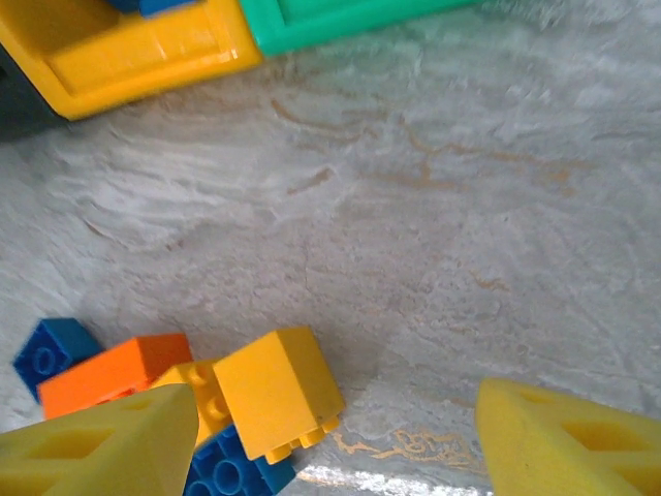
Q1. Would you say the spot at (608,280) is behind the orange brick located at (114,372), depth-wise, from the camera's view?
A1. No.

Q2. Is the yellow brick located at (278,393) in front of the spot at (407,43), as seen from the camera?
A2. Yes.

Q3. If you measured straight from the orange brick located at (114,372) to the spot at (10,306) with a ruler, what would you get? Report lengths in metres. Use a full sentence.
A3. Between the orange brick located at (114,372) and the spot at (10,306), the distance is 0.131m.

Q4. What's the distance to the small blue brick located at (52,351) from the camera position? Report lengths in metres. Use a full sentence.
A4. Along the camera's viewing axis, the small blue brick located at (52,351) is 0.204m out.

